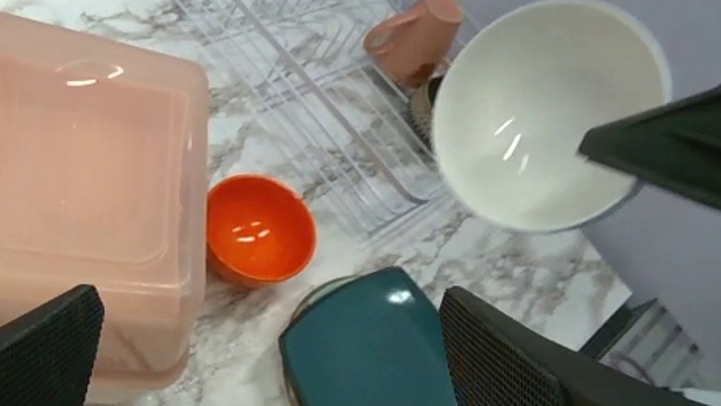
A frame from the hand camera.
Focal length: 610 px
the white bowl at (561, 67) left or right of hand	Right.
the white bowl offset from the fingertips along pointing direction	19cm.
